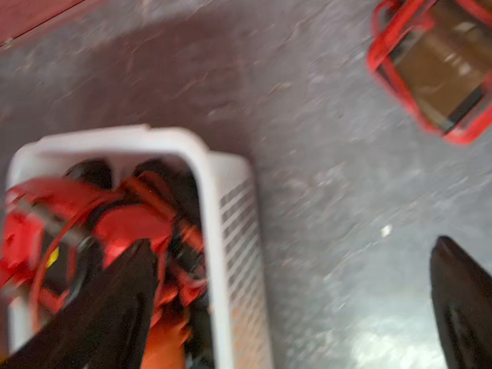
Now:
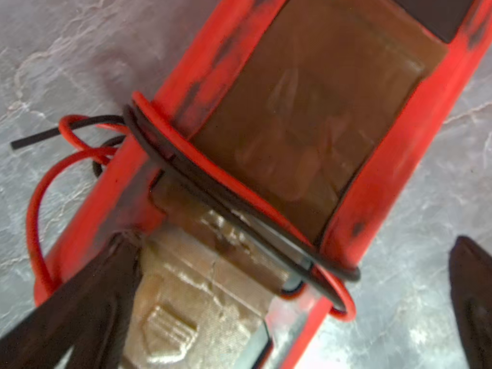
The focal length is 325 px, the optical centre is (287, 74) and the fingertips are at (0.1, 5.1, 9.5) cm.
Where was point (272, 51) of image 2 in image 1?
out of view
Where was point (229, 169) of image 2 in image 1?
out of view
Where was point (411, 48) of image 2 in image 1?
out of view
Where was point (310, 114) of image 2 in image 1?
out of view
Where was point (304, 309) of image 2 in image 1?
out of view
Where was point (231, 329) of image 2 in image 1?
[464, 82]
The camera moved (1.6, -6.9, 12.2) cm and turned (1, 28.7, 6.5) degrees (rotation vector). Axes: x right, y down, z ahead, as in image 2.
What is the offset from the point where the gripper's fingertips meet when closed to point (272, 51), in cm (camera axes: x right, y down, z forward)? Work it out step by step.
Same point in image 1: out of view, so can't triangulate
Estimated depth ≈ 9.9 cm
Right of the camera = (x - centre x) * depth / focal length = (272 - 287) * 9.9 / 325 = -0.5 cm
Down from the camera = (y - centre y) * depth / focal length = (51 - 74) * 9.9 / 325 = -0.7 cm
Offset = (right, down, depth) - fingertips = (-0.5, -0.7, 9.9) - (0.1, 5.1, 9.5) = (-0.6, -5.8, 0.4) cm
Is that point where the fingertips would close? no
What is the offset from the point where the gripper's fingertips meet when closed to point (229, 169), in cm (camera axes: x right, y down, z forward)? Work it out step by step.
Same point in image 1: out of view, so can't triangulate
Estimated depth ≈ 9.5 cm
Right of the camera ≈ -1.7 cm
Down from the camera ≈ 2.6 cm
Offset = (right, down, depth) - fingertips = (-1.7, 2.6, 9.5) - (0.1, 5.1, 9.5) = (-1.8, -2.5, 0.0) cm
Is that point where the fingertips would close? no
